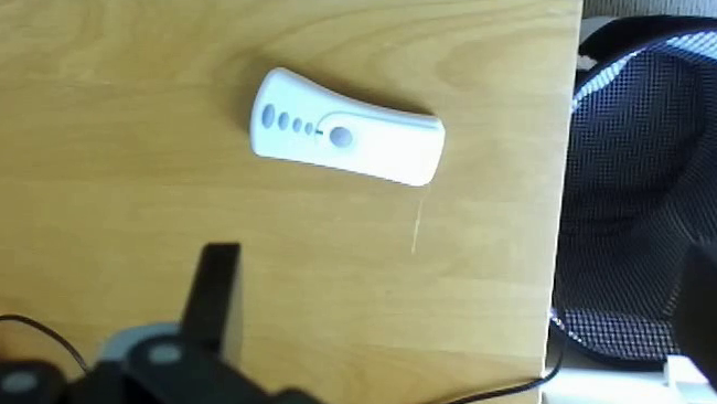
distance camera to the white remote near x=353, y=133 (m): 0.541
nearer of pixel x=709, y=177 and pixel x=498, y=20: pixel x=498, y=20
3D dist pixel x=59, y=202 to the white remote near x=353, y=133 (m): 0.247
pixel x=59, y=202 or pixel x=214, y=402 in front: pixel x=214, y=402
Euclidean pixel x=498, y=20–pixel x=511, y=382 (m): 0.278
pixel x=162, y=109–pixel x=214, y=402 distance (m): 0.506
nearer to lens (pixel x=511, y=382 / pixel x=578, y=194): pixel x=511, y=382
